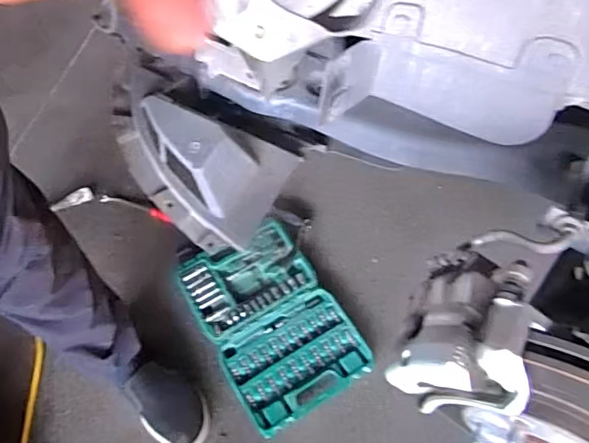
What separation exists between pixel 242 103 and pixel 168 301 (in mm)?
468

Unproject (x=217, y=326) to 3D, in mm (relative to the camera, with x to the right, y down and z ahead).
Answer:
(-153, 209, 1007)

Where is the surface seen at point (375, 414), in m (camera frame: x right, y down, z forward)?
(0.152, 0.362, 0.950)

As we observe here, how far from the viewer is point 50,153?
4.163ft

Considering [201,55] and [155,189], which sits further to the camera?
[155,189]

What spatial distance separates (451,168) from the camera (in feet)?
2.718

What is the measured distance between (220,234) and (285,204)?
0.476 meters

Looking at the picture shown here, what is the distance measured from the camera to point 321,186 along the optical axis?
1.244 metres

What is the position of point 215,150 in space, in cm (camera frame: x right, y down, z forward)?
(-11.5, -10.3, 73.6)

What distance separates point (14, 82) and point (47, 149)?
11.78 inches

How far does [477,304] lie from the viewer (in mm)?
500

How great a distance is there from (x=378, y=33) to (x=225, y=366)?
2.154 feet

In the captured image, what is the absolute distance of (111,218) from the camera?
3.831ft

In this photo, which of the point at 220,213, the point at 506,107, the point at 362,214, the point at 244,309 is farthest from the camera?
the point at 362,214

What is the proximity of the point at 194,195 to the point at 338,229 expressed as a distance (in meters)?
0.490

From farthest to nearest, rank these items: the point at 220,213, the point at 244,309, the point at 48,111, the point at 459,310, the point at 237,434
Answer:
the point at 48,111
the point at 244,309
the point at 237,434
the point at 220,213
the point at 459,310

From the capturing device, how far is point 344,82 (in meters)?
0.680

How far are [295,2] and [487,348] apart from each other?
432mm

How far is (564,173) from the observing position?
79.5 centimetres

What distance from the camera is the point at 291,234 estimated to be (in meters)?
1.131

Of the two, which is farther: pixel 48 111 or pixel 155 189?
pixel 48 111

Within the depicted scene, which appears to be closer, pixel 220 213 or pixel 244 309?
pixel 220 213

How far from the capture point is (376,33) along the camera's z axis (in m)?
0.635
